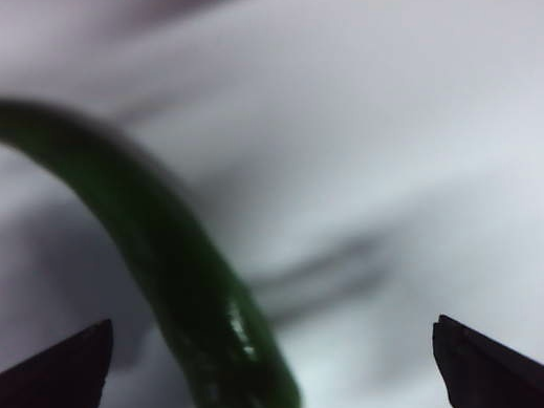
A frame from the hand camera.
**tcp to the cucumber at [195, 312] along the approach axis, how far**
1.9 centimeters.

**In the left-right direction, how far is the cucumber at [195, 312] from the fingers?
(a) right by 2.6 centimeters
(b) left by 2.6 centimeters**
(b) left by 2.6 centimeters

